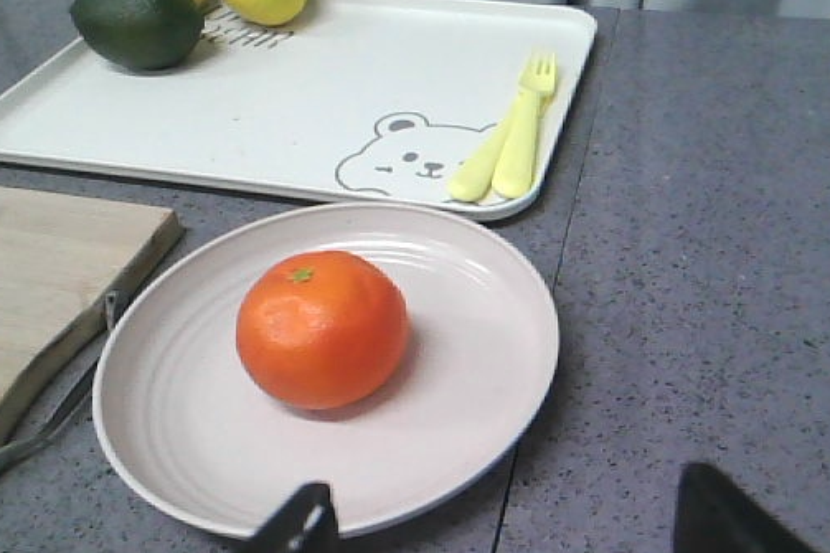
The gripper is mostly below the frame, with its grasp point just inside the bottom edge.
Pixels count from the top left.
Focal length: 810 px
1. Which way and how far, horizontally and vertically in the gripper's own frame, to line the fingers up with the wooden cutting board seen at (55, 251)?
left 230 mm, then down 47 mm
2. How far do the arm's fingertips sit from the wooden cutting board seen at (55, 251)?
around 388 mm
